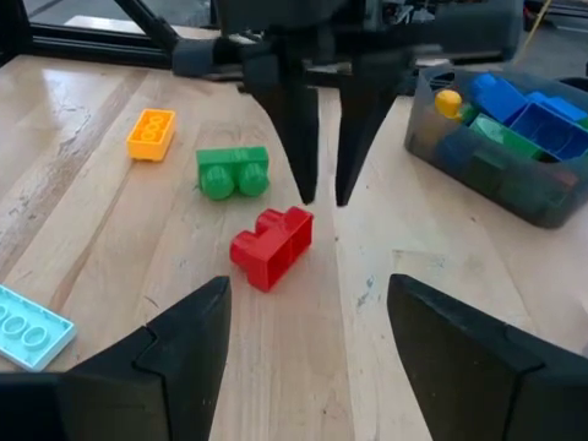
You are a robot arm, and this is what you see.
Operator: To push the blue block @ (5, 320) away from the orange block @ (150, 139), which side of the blue block @ (5, 320) does my hand go on, left or right, from the camera's view?
Robot: right
Operator: Turning the image 90 degrees clockwise, in which half would the orange block @ (150, 139) land, bottom or top?
Robot: top
Operator: If this photo were rotated 90 degrees clockwise, would the blue block @ (5, 320) be above or below the green block @ (232, 167)?
Robot: above
